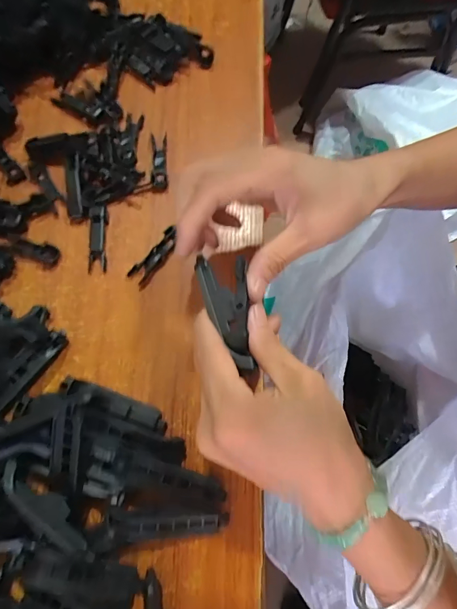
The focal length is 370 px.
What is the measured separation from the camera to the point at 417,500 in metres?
0.355

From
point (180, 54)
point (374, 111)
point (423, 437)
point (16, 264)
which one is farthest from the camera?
point (374, 111)

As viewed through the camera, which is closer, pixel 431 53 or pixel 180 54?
pixel 180 54

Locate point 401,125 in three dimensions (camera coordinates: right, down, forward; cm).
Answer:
(38.3, -39.8, 81.9)

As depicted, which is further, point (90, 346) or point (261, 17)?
point (261, 17)

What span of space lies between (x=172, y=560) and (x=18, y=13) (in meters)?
0.448

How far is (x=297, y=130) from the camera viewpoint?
109.2 centimetres

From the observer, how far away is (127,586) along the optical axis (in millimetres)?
222

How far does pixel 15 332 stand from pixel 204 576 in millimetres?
201

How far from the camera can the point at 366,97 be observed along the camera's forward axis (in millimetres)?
857

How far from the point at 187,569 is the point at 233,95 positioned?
0.385 m

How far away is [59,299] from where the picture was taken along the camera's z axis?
0.290 metres

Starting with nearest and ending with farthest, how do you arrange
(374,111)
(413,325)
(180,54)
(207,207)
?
(207,207), (180,54), (413,325), (374,111)

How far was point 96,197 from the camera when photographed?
31.1 centimetres

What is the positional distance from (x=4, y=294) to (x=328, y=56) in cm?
93.2

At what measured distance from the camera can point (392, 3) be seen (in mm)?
768

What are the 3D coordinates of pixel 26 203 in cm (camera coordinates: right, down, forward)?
(-16.9, -8.4, 30.9)

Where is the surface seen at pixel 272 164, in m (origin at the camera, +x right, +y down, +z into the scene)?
(0.024, -0.076, 0.201)

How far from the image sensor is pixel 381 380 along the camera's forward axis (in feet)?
1.775

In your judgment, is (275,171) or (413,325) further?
(413,325)

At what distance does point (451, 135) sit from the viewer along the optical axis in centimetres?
30.3

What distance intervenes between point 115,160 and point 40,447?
0.747 feet

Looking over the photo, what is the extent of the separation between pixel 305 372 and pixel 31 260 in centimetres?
23.8
